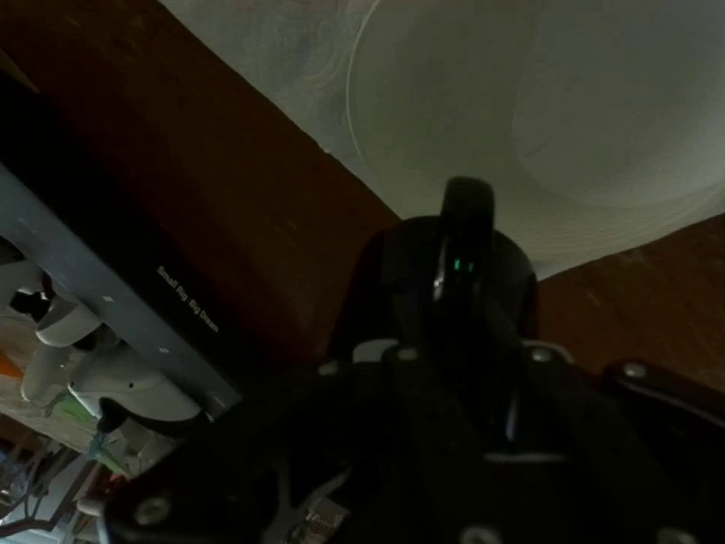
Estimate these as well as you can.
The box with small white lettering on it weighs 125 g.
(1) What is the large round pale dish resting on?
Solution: A pale, patterned sheet
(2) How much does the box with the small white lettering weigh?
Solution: The box with the small white lettering weighs 125 g.
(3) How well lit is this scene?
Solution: Dim, with deep shadows
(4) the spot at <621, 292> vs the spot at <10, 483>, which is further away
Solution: the spot at <10, 483>
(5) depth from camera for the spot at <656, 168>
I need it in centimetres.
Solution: Roughly 32.5 centimeters.
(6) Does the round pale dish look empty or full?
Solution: The visible part of the dish looks empty.
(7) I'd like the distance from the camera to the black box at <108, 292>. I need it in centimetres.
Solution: 49.5 centimeters or so.
